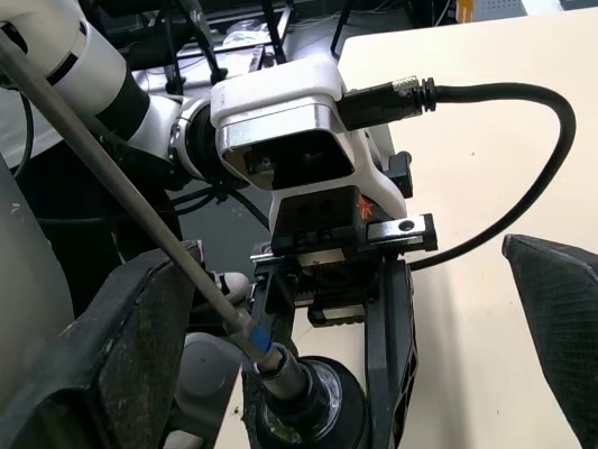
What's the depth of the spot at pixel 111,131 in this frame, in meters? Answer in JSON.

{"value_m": 0.330}

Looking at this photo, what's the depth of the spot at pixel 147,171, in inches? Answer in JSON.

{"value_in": 13.9}

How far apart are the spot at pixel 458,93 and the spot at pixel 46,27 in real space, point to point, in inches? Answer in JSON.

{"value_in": 9.6}

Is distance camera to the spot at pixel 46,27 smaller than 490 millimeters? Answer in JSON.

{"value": true}

